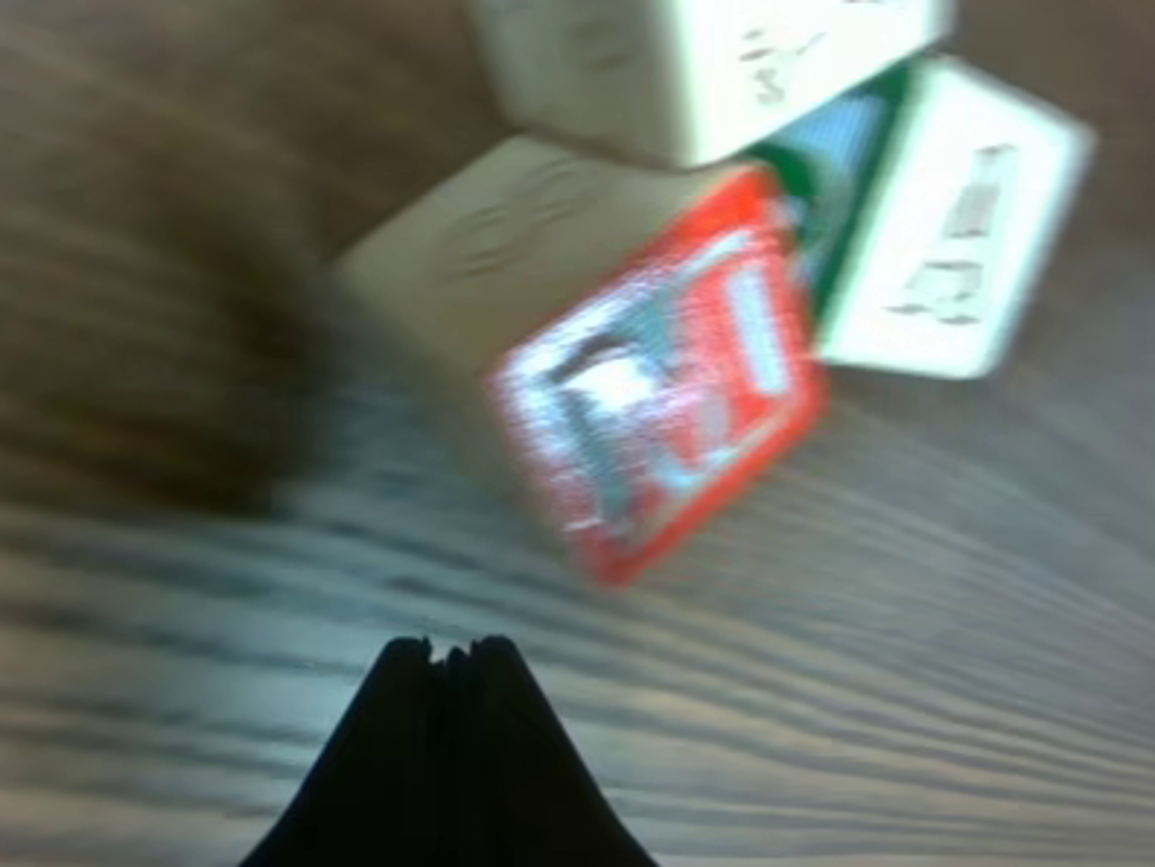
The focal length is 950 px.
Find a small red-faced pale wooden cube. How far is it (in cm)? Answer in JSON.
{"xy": [584, 305], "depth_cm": 7.4}
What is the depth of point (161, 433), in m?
0.093
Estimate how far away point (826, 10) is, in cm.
7.5
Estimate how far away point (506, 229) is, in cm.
8.4
